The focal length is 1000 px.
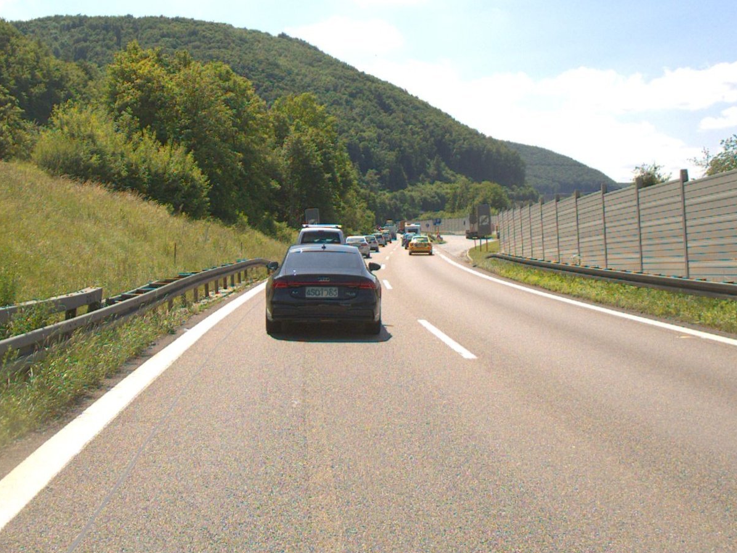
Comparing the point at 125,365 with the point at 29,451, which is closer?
the point at 29,451

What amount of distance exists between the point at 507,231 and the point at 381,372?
52021 mm

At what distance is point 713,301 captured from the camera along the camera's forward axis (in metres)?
19.5

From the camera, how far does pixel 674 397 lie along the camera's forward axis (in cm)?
1022

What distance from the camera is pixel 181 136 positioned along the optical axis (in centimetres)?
7602

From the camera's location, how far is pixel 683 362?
13.0 m

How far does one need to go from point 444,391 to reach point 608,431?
2.15 metres

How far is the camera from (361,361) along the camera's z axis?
12.6 meters

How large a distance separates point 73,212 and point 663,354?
2525 cm

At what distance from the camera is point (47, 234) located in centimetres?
2821

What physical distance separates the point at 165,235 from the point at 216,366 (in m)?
32.4

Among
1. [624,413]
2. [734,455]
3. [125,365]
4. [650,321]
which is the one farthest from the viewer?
[650,321]

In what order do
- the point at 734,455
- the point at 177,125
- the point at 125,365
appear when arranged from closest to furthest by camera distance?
the point at 734,455 → the point at 125,365 → the point at 177,125

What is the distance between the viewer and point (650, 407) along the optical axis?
9623 mm

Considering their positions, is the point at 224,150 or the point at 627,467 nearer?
the point at 627,467

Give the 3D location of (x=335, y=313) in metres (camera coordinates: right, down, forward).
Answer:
(-0.50, 0.54, 15.19)

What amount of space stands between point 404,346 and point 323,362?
2301mm

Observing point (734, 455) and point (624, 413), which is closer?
point (734, 455)

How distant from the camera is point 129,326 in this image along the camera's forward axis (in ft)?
42.7

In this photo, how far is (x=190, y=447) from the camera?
738cm

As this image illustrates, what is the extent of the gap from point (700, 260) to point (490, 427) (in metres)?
18.5

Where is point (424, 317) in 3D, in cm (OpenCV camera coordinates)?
(110, 77, 1968)

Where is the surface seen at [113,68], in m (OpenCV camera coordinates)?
(-20.26, -15.77, 77.72)
